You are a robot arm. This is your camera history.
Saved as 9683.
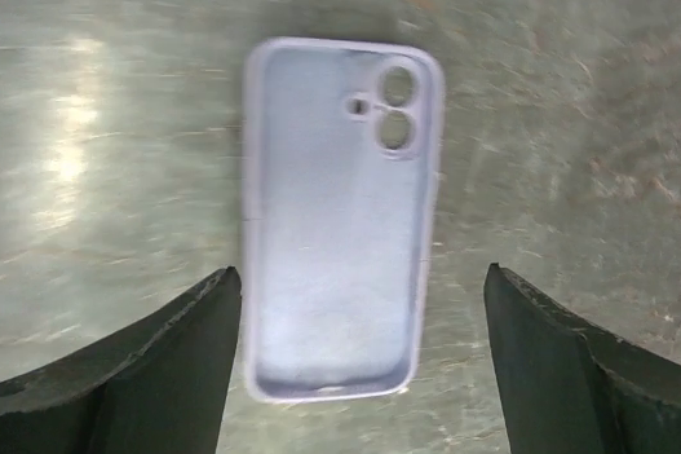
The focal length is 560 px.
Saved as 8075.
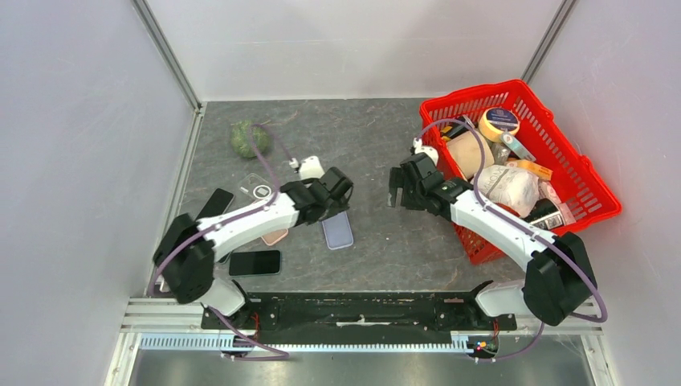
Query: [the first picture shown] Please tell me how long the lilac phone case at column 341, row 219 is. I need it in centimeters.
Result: 16.0 cm
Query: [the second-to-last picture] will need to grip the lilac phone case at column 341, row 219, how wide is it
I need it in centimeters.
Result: 8.3 cm
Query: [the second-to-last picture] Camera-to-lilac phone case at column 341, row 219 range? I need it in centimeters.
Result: 23.9 cm
